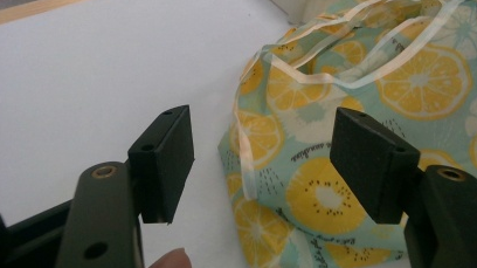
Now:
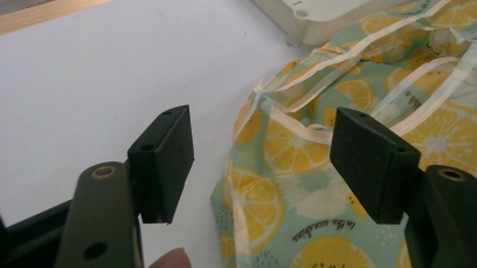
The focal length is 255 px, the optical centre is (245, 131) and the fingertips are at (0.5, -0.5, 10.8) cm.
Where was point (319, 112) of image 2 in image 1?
[317, 69]
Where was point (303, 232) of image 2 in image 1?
[301, 153]
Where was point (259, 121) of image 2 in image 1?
[262, 72]
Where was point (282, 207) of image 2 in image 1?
[282, 136]
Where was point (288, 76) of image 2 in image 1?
[288, 38]
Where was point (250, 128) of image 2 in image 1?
[254, 77]
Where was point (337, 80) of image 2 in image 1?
[333, 43]
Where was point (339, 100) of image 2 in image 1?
[335, 59]
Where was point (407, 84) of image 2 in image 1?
[393, 34]
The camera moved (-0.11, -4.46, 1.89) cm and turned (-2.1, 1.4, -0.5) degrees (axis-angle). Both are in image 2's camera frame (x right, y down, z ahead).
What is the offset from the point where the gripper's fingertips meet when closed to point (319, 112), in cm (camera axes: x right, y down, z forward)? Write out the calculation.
Match in image 1: (317, 69)
Lens distortion: small
Without the rotation = (317, 69) rotated by (2.1, -1.4, 0.5) degrees = (312, 60)
Disparity in y = 60 − 112 = -52 px
Pixels from centre = 60 − 131 = -71 px
Depth = (focal length × move down − pixels from centre × move ahead) ÷ disparity = (255 × (-4.46) − (-71) × 1.89) ÷ (-52) = (-1137.3 − (-134.19)) ÷ (-52) = -1003.11 ÷ (-52) = 19.3 cm
Right of the camera = (x − centre x) × depth ÷ focal length = (319 − 245) × 19.3 ÷ 255 = 5.6 cm
Down from the camera = (y − centre y) × depth ÷ focal length = (112 − 131) × 19.3 ÷ 255 = -1.4 cm
Offset = (right, down, depth) − fingertips = (5.6, -1.4, 19.3) − (0.5, -0.5, 10.8) = (5.1, -0.9, 8.5) cm
Between the fingers? no
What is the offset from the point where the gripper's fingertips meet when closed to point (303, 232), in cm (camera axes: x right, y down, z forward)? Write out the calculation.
Match in image 1: (301, 153)
Lens distortion: small
Without the rotation = (301, 153) rotated by (2.1, -1.4, 0.5) degrees = (294, 144)
Disparity in y = 144 − 232 = -88 px
Pixels from centre = 144 − 131 = 13 px
Depth = (focal length × move down − pixels from centre × move ahead) ÷ disparity = (255 × (-4.46) − 13 × 1.89) ÷ (-88) = (-1137.3 − 24.57) ÷ (-88) = -1161.87 ÷ (-88) = 13.2 cm
Right of the camera = (x − centre x) × depth ÷ focal length = (303 − 245) × 13.2 ÷ 255 = 3.0 cm
Down from the camera = (y − centre y) × depth ÷ focal length = (232 − 131) × 13.2 ÷ 255 = 5.2 cm
Offset = (right, down, depth) − fingertips = (3.0, 5.2, 13.2) − (0.5, -0.5, 10.8) = (2.5, 5.7, 2.4) cm
Between the fingers? no
